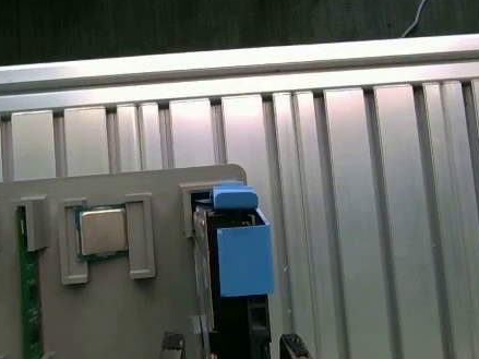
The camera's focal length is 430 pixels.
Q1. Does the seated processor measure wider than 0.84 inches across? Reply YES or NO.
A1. YES.

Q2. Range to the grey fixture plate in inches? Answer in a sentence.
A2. The camera is 12.0 inches from the grey fixture plate.

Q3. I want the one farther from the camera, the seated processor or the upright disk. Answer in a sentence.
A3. It would be the seated processor.

